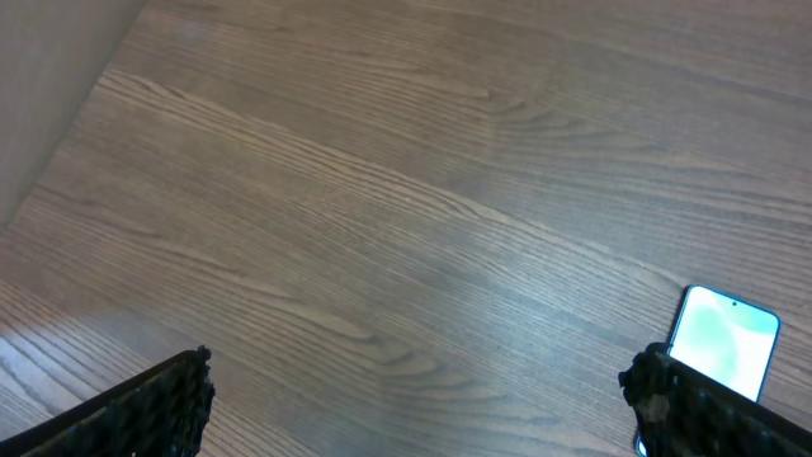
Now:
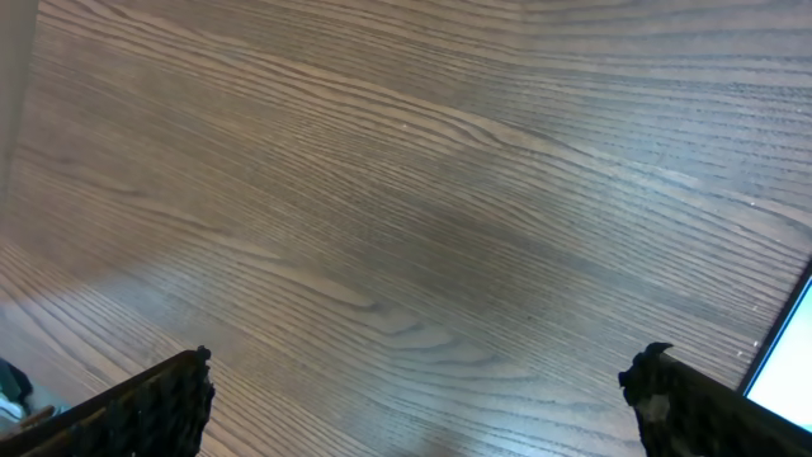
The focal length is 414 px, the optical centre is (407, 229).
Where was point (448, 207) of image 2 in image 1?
[438, 260]
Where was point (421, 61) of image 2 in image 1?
[424, 156]
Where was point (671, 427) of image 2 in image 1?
on the gripper
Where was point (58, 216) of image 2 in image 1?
[62, 252]
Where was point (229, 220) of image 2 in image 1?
[246, 262]
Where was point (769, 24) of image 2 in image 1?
[639, 159]
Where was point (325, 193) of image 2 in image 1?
[339, 244]
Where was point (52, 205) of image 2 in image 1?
[58, 241]
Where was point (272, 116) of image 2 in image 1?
[300, 183]
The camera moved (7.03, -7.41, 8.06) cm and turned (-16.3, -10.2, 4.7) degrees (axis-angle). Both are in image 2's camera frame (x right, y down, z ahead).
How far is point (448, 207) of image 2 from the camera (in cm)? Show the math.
Same point in image 1: (438, 260)
Lens distortion: small
Corrected for the turn = (438, 260) rotated by (16.3, 10.2, -4.7) degrees = (513, 134)
Parallax in y = 134 - 207 = -73 px
Pixels from centre = 134 - 229 = -95 px
Depth = (focal length * move down - pixels from centre * move ahead) / parallax = (414 * (-7.41) - (-95) * 8.06) / (-73) = (-3067.74 - (-765.7)) / (-73) = -2302.04 / (-73) = 31.5 cm
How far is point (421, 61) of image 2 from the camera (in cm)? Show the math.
Same point in image 1: (424, 156)
Lens distortion: small
Corrected for the turn = (424, 156) rotated by (16.3, 10.2, -4.7) degrees = (493, 16)
Parallax in x = 493 - 421 = 72 px
Pixels from centre = 493 - 407 = 86 px
Depth = (focal length * move right - pixels from centre * move ahead) / parallax = (414 * 7.03 - 86 * 8.06) / 72 = (2910.42 - 693.16) / 72 = 2217.26 / 72 = 30.8 cm
